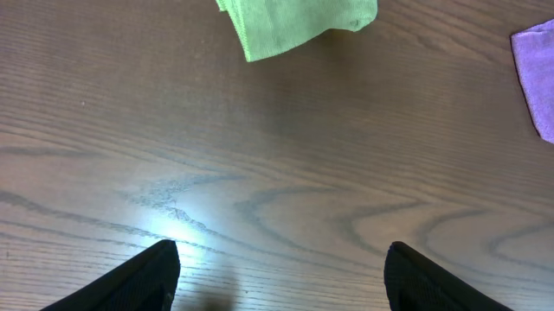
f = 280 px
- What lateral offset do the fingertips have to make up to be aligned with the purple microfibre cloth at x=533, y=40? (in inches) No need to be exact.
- Right: 12 in
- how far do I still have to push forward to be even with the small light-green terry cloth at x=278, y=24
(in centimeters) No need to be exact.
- About 25 cm
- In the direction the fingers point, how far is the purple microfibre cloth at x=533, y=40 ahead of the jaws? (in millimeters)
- About 291 mm
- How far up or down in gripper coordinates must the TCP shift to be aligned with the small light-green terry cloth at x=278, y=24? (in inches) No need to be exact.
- Up: 3 in
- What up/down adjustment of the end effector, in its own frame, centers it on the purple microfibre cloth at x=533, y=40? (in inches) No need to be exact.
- Up: 2 in
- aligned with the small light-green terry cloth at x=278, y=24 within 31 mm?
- No
